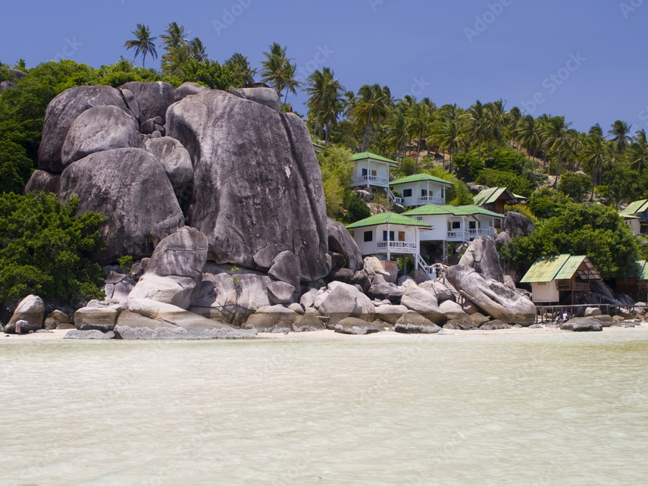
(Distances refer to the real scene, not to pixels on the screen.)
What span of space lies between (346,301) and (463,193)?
28.6m

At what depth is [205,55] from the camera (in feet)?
196

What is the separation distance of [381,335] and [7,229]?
17.6 meters

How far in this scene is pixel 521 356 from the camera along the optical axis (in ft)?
55.4

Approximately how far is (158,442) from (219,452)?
0.91 meters

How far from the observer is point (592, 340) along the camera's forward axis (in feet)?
77.0

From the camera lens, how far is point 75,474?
5902 mm

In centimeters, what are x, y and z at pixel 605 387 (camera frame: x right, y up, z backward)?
(546, -279, -1131)

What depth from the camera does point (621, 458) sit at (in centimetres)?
653

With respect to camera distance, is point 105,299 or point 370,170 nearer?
point 105,299

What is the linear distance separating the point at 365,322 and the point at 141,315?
10610 millimetres

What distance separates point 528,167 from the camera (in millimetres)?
69641

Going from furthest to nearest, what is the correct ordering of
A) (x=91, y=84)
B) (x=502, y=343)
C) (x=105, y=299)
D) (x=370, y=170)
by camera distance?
(x=370, y=170), (x=91, y=84), (x=105, y=299), (x=502, y=343)

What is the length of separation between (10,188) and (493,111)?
58745 millimetres

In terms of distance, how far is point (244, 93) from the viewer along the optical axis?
3583 cm

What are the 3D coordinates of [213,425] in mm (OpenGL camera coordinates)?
(-1505, -2486, -8043)

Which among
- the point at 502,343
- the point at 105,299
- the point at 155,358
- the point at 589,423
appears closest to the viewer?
the point at 589,423

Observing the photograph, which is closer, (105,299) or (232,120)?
(105,299)

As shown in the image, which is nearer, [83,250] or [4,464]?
[4,464]

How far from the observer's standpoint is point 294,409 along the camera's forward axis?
30.0 ft

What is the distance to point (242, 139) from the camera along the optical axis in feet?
107

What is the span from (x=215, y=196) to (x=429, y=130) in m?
41.0

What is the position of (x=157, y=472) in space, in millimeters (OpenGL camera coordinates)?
(-1687, -2325, -5994)
